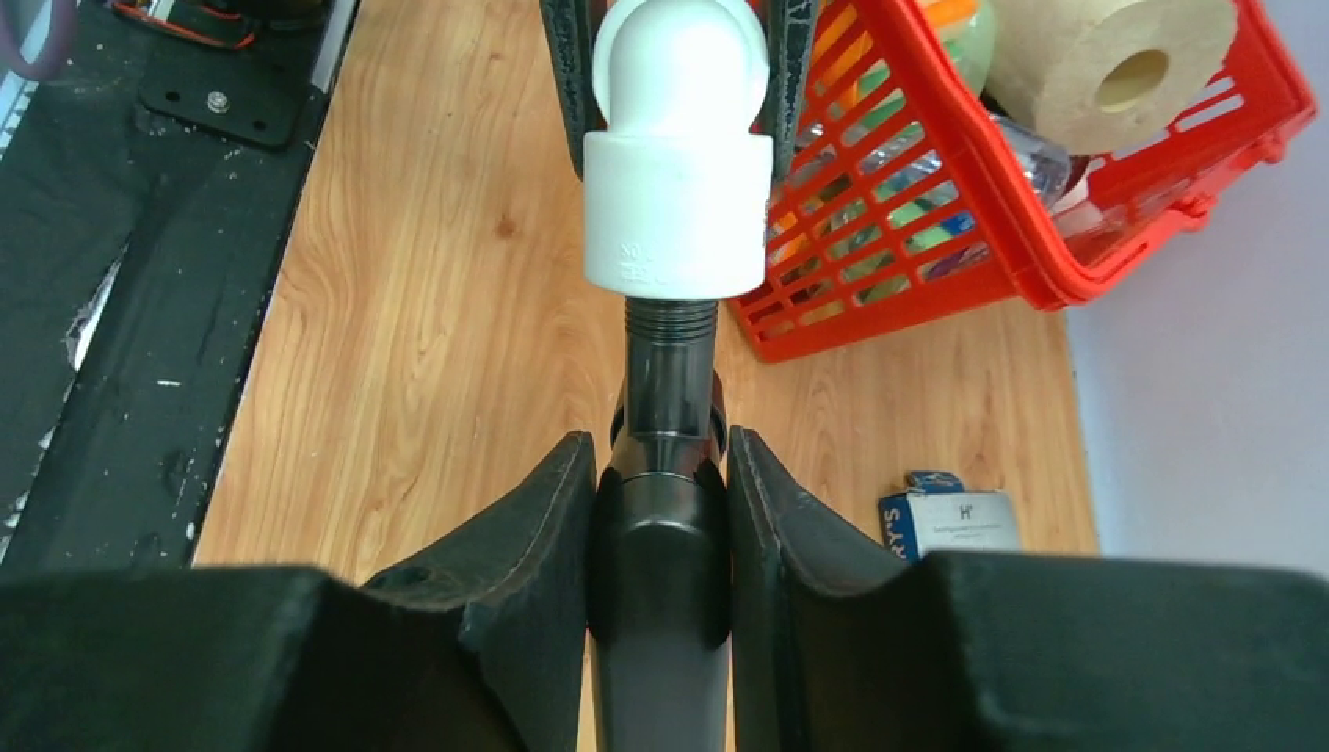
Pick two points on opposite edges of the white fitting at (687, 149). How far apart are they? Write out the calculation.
Physical size ≈ 3.4 cm
Endpoints: (585, 149), (771, 149)
Size in the image = 771 - 585 = 186 px
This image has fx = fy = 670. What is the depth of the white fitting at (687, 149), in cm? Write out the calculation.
Distance from the camera = focal length · physical size / size in the image = 670 · 3.4 / 186 = 12.2 cm
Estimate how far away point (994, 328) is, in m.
0.642
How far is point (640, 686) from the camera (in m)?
0.121
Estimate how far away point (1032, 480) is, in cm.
60.5
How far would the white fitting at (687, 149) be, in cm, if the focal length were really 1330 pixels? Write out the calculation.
Distance from the camera = focal length · physical size / size in the image = 1330 · 3.4 / 186 = 24.3 cm
